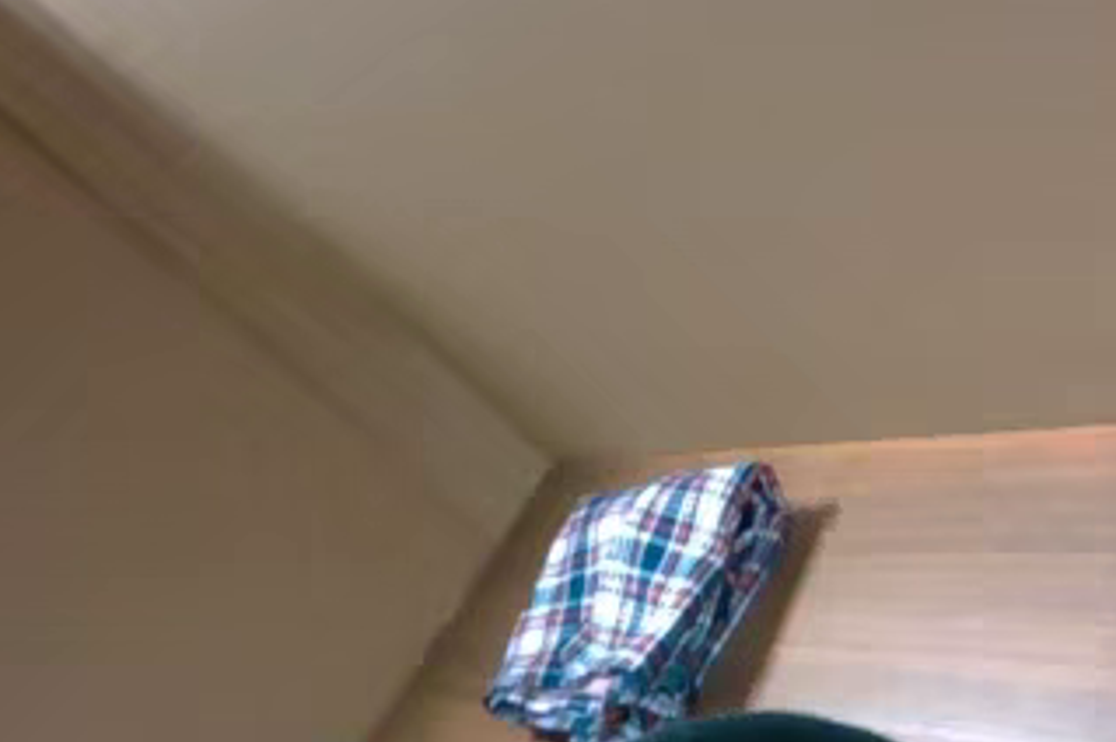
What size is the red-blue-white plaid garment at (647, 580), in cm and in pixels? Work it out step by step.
Real size ~ 21.7 cm
Edges: (557, 734), (714, 469)
Apparent size = sqrt((714 - 557)**2 + (734 - 469)**2) = 308 px
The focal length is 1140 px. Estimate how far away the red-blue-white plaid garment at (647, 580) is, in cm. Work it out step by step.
Distance from the camera = focal length * real size / apparent size = 1140 * 21.7 / 308 = 80.3 cm
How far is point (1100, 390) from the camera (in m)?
0.67
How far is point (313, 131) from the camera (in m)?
0.90
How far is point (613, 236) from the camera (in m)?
0.80
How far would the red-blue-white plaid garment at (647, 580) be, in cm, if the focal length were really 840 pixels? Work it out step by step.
Distance from the camera = focal length * real size / apparent size = 840 * 21.7 / 308 = 59.2 cm
